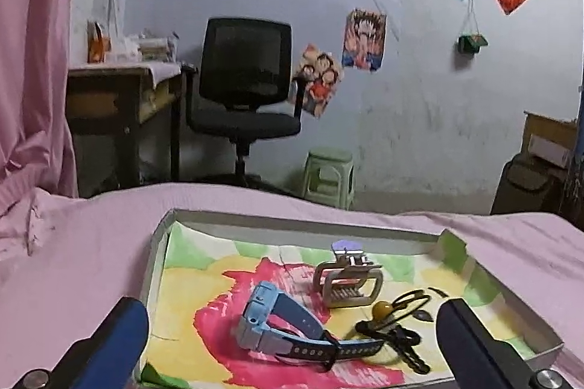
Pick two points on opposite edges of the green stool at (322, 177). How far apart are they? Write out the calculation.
Physical span ≈ 27.6 cm
Edge pixels: (303, 176), (353, 181)
Apparent span = √((353 - 303)² + (181 - 176)²) = 50 px
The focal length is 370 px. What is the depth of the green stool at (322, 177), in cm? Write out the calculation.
Depth = focal length · physical span / apparent span = 370 · 27.6 / 50 = 204.2 cm
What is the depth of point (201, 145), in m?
2.09
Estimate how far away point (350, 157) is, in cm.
205.1
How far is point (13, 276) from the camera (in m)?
0.27
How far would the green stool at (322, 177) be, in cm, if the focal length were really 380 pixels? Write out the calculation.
Depth = focal length · physical span / apparent span = 380 · 27.6 / 50 = 209.8 cm
